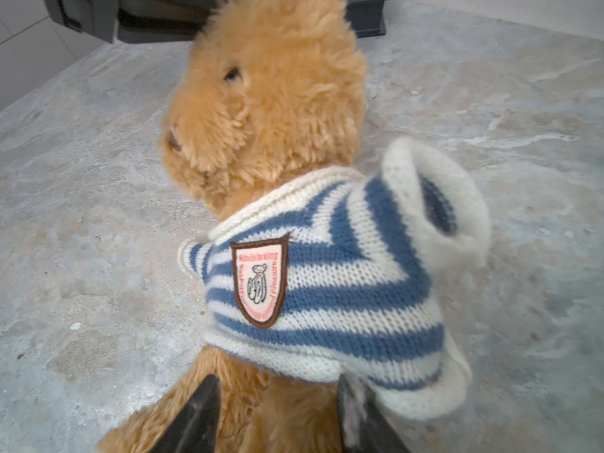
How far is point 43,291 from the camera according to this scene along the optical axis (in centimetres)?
21.7

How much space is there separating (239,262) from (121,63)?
48.1 cm

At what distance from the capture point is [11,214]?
0.871 feet

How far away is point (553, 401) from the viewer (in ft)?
0.560

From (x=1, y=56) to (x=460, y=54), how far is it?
696 millimetres

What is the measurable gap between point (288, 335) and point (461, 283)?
0.564 feet

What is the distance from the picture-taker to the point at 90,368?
7.21 inches

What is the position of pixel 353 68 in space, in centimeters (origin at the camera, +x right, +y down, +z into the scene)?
(2.5, -7.5, 14.0)

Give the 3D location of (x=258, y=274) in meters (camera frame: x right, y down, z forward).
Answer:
(-0.018, 0.018, 0.099)

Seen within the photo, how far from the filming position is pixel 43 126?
1.116ft

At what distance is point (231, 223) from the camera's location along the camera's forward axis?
117 millimetres

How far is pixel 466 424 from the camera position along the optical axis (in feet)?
0.541

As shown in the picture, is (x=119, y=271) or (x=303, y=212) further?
(x=119, y=271)

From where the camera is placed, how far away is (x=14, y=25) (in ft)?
1.286

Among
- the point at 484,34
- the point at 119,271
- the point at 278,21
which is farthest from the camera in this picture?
the point at 484,34

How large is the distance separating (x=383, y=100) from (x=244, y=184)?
0.246 metres

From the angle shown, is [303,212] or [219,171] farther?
[219,171]

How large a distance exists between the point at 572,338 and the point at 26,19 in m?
0.784

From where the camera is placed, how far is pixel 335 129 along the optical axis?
0.134 m

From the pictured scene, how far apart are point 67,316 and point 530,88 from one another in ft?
1.663

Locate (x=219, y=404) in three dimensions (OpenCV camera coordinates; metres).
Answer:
(-0.028, 0.056, 0.080)

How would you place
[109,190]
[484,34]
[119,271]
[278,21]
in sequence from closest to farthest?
1. [278,21]
2. [119,271]
3. [109,190]
4. [484,34]
